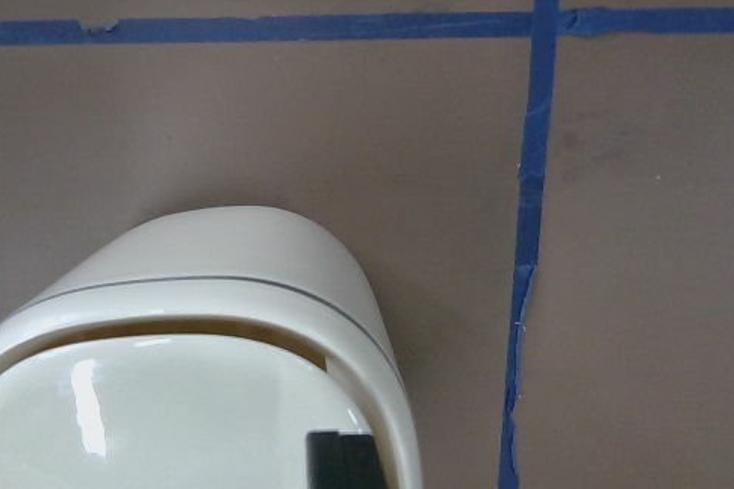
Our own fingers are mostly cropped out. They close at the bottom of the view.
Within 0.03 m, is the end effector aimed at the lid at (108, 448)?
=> no
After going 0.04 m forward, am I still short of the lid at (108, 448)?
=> no
